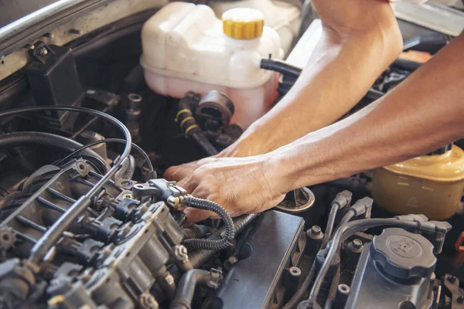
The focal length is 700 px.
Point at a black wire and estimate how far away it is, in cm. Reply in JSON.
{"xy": [110, 141], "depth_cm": 93.1}
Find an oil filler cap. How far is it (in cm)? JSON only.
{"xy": [403, 254], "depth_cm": 81.4}
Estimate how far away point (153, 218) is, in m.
0.751
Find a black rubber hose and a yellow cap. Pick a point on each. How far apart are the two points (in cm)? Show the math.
Black rubber hose: at (346, 234), depth ≈ 88.0 cm
Yellow cap: at (243, 23), depth ≈ 111.3 cm
Offset across the image ≈ 33.5 cm
Depth offset = 111.3 - 88.0 = 23.3 cm
Straight-line distance = sqrt(offset across the image^2 + depth offset^2) = sqrt(33.5^2 + 23.3^2) = 40.8 cm
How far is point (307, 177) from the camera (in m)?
0.907
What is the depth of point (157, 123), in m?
1.260
